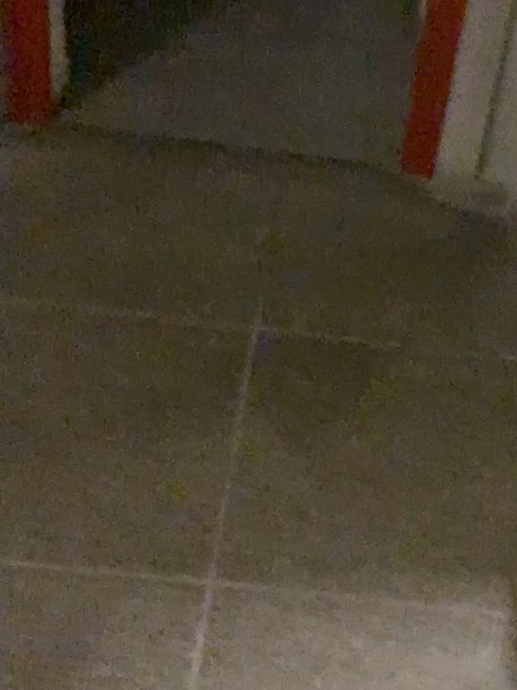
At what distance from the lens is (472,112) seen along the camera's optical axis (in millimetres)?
2689

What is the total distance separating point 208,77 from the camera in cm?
330

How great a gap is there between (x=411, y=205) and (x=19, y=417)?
4.06 ft

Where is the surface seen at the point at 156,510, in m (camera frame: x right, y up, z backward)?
(-0.17, -0.28, -1.88)

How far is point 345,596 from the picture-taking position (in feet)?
5.77

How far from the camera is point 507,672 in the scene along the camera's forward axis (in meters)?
1.66

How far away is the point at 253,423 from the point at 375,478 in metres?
0.26

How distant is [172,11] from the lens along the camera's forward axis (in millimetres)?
3713

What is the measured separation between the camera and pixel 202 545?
182 cm

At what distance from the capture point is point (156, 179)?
2.78m

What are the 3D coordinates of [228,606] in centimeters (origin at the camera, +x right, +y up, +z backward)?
(-4, -40, -173)

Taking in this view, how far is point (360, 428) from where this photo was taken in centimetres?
208

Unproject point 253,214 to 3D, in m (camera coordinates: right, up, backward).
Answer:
(-0.01, 0.33, -2.69)

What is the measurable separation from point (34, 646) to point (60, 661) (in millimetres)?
47

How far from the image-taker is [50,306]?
2.31m
